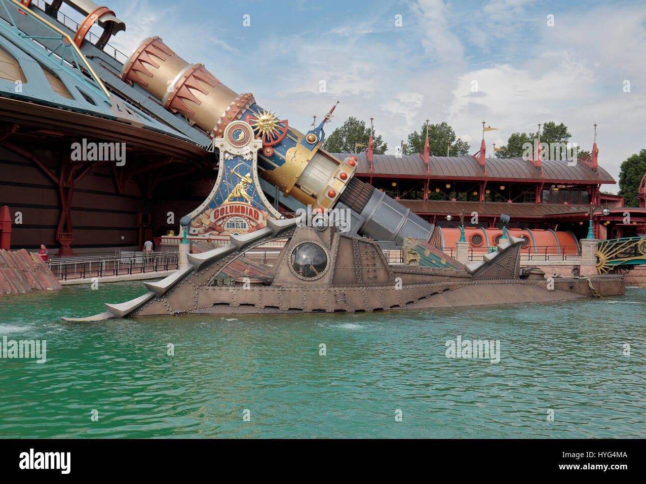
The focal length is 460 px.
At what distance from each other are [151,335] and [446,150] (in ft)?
216

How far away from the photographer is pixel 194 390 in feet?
26.8

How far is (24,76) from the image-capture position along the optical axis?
2199 cm

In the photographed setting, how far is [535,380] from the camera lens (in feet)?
29.9

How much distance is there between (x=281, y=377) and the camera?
8.98m

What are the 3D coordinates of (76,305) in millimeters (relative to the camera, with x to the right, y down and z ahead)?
(-8442, 2178, 15809)

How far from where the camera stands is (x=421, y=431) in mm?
6691

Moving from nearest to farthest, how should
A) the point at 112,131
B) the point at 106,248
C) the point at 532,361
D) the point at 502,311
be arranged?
the point at 532,361 < the point at 502,311 < the point at 112,131 < the point at 106,248

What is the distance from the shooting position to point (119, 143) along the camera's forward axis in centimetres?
2569

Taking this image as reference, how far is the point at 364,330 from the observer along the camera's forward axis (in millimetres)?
13007

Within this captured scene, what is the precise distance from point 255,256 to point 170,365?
18.6 m

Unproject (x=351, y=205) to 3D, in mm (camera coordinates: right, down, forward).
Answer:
(1982, -2527, 31686)

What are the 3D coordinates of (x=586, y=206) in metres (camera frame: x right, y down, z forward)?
(23.23, -3.11, 40.65)

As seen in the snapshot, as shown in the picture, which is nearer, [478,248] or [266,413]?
[266,413]

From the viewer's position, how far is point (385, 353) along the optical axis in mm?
10859

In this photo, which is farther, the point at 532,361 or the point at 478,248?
the point at 478,248

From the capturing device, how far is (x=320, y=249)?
587 inches

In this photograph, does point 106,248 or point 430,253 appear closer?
point 430,253

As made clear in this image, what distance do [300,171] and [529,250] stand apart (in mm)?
16804

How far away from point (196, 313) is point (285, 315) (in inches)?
106

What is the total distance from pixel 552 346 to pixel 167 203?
31.0m

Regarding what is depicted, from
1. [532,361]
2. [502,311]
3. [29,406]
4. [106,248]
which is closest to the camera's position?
[29,406]

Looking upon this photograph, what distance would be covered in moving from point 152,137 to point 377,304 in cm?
1693
